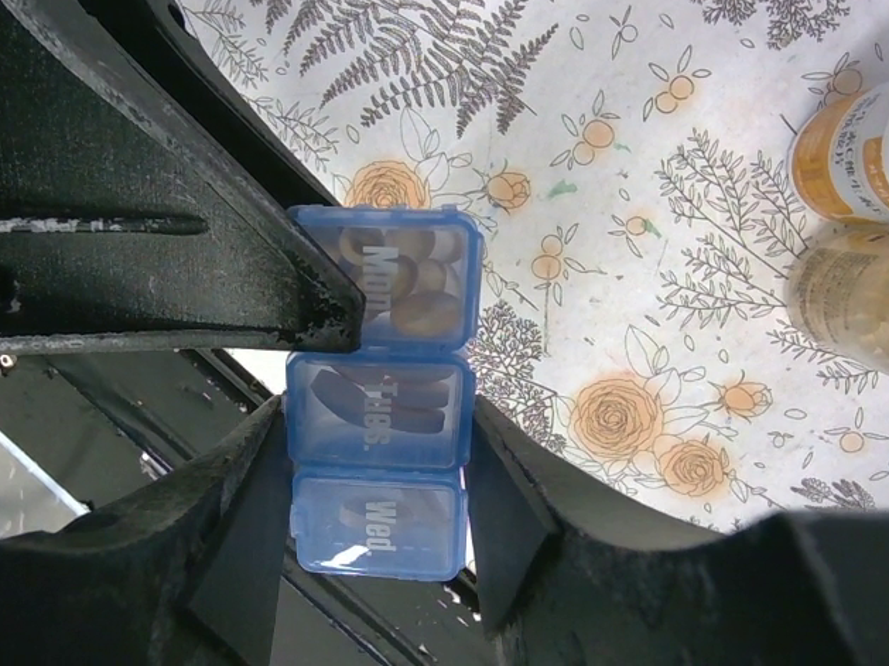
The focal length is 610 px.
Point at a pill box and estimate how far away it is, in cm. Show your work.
Location: (378, 525)
Opposite edges: (292, 520), (464, 531)
Apparent size = sqrt((464 - 292)^2 + (531 - 520)^2) = 172 px
True size: about 3.7 cm
Distance from the camera = focal length * true size / apparent size = 610 * 3.7 / 172 = 13.1 cm
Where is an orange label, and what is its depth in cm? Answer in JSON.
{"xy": [872, 149], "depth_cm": 18.5}
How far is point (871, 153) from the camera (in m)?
0.186
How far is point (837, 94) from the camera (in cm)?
24.1
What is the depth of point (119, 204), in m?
0.113
